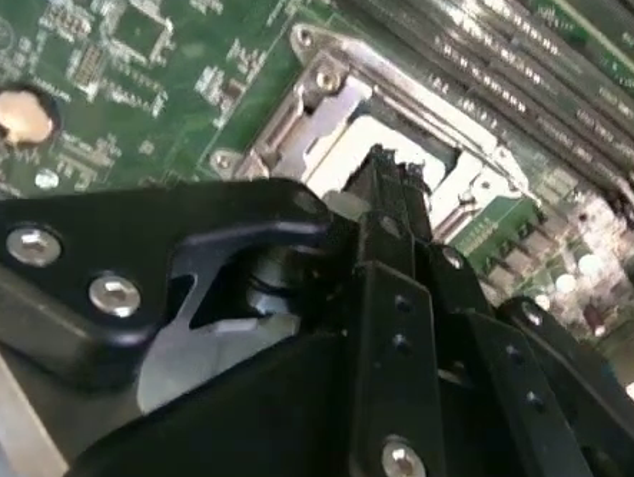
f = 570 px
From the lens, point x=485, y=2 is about 16.9 centimeters away.
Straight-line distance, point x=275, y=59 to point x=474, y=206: 9.0 centimeters.
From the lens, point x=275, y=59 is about 18.7 centimeters away.
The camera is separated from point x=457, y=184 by 20.3 centimeters.
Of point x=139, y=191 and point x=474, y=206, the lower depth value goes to point x=139, y=191.
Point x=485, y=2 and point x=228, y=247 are 12.3 centimeters apart.
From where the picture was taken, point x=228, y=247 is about 9.5 centimeters away.
